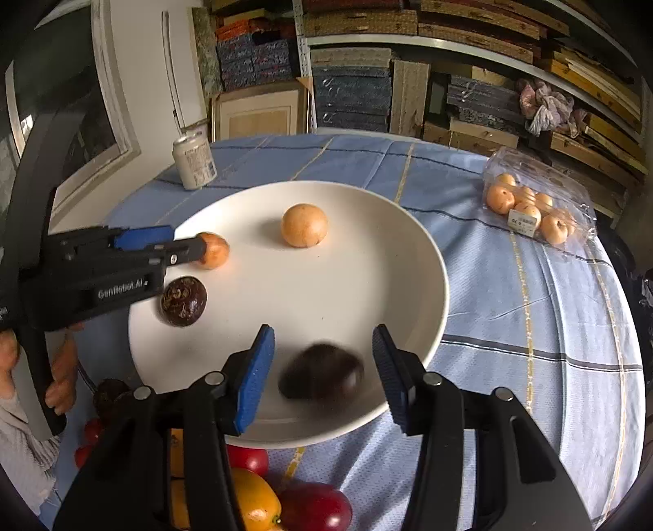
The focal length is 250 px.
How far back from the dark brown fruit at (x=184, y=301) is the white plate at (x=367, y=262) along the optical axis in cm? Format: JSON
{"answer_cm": 4.6}

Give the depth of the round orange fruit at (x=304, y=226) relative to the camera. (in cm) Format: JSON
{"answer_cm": 21.9}

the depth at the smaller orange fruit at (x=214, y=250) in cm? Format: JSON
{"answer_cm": 20.5}

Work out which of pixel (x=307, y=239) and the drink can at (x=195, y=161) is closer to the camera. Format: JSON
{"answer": "pixel (x=307, y=239)"}

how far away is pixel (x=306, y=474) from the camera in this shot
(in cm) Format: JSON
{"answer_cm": 11.2}

